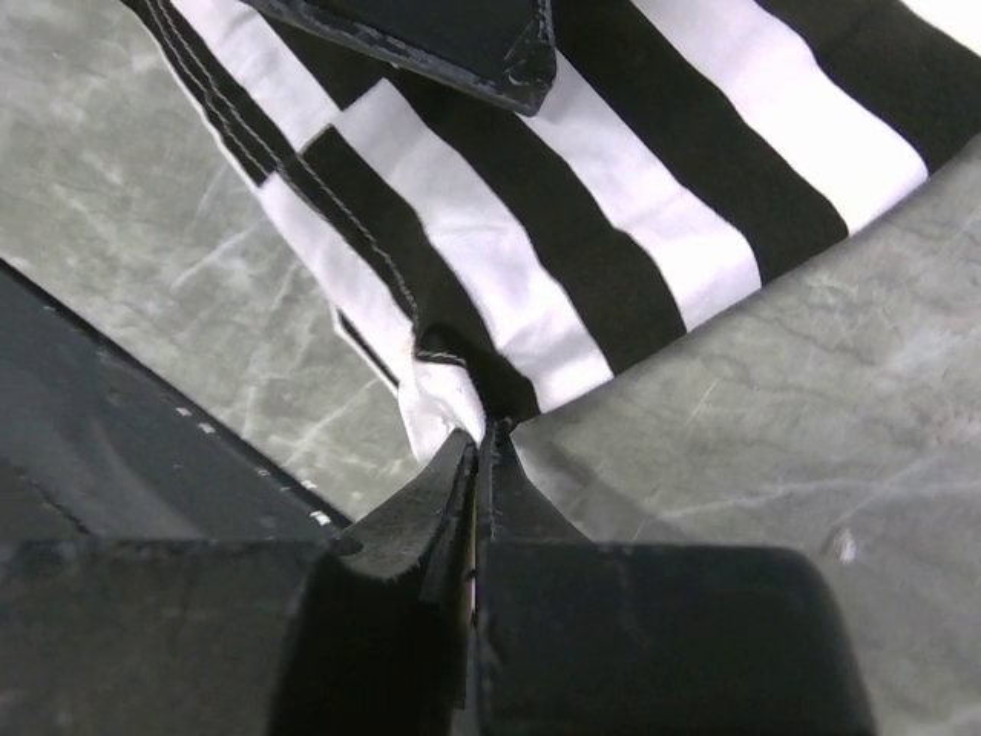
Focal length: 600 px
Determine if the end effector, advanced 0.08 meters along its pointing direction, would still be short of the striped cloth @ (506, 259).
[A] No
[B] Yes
A
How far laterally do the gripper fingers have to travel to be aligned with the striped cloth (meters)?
0.006 meters right
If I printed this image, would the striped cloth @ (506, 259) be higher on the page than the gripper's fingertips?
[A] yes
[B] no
A
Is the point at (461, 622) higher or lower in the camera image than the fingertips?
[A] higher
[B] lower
B
